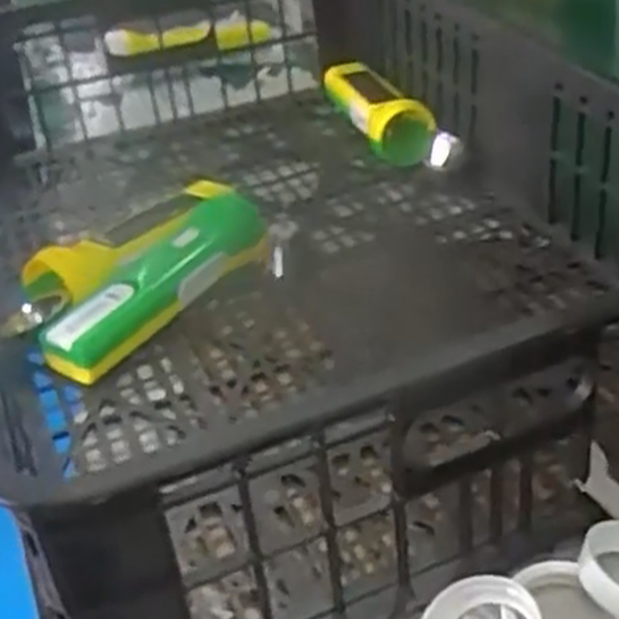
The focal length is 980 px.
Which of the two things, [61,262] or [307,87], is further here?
[307,87]

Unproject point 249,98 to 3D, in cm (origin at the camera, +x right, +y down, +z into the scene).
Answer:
(-5.8, -20.4, 94.8)

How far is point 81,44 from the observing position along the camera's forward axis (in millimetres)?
803

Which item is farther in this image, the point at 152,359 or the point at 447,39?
the point at 447,39

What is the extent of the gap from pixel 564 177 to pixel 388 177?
175 mm

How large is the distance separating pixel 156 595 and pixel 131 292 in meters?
0.249

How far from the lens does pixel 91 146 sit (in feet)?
2.836

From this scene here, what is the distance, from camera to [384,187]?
0.769 meters

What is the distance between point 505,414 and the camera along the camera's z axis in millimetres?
401

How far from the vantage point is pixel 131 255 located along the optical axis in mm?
641

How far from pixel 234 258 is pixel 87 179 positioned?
23.5cm

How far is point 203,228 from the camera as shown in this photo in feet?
2.081

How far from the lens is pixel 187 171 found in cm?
81.0

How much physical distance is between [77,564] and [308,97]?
62.4cm

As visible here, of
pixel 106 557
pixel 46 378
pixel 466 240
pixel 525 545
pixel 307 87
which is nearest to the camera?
pixel 106 557

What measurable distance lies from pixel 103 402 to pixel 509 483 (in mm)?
237

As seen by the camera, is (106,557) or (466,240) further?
(466,240)

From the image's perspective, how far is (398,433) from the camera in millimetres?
382

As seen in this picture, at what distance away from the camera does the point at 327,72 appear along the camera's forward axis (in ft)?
2.859

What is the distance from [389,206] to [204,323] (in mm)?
197

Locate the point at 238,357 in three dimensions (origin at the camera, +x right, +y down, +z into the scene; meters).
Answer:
(-0.043, 0.029, 0.602)

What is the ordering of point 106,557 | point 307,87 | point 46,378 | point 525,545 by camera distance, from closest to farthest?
1. point 106,557
2. point 525,545
3. point 46,378
4. point 307,87

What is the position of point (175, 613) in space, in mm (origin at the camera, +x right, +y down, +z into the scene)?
(-52, 119, 392)
